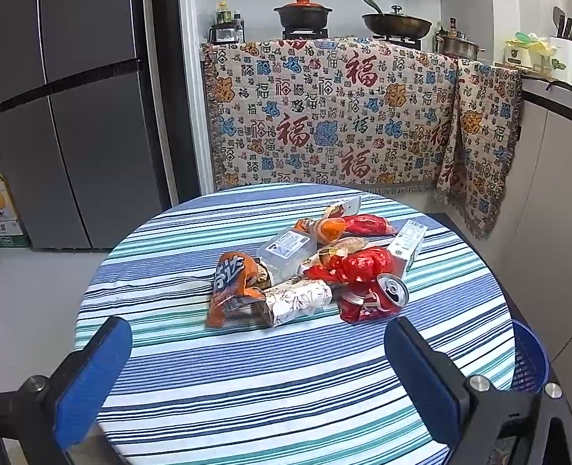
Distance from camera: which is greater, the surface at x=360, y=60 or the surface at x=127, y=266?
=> The surface at x=360, y=60.
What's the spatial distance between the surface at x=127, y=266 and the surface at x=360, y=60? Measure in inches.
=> 38.3 inches.
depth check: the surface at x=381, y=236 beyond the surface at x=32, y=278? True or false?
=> False.
